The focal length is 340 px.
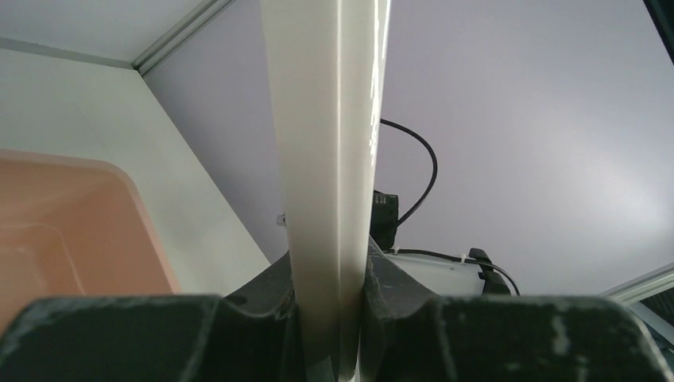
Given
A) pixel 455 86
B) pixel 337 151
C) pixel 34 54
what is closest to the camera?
pixel 337 151

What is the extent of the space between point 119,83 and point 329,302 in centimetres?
77.5

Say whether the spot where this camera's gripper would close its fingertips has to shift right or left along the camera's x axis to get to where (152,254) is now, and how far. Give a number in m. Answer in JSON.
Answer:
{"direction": "left", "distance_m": 0.189}

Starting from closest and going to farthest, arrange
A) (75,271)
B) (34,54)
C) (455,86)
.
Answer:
(75,271) → (34,54) → (455,86)

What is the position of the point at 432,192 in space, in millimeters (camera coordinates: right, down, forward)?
(211, 2, 766)

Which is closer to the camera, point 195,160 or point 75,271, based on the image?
point 75,271

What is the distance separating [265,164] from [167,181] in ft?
0.759

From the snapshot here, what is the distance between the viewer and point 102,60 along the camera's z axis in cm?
68.3

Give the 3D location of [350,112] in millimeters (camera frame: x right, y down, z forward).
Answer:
(2, -14, 60)

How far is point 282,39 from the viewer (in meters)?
0.051

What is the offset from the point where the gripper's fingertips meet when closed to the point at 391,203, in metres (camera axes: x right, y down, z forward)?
(0.065, -0.004, 0.259)

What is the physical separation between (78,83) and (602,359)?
74.5 centimetres

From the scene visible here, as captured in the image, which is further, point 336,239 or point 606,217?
point 606,217

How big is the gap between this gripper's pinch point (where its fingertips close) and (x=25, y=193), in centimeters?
31.8

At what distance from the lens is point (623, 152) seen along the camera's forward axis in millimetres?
689

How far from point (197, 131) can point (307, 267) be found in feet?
2.707

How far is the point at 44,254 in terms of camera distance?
379 mm

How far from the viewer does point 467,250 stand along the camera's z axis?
78.2cm

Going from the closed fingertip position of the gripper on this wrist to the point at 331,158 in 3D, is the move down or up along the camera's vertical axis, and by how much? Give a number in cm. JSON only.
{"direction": "up", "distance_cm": 2.4}

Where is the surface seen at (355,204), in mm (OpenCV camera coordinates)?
(4, 2, 71)

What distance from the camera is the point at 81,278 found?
37.2cm

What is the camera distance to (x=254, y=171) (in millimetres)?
822

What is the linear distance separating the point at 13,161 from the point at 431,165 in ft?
2.231

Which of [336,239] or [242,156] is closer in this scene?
[336,239]

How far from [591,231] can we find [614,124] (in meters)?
0.229

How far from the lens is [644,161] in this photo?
68.7 centimetres

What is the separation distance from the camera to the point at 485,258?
48.1 cm
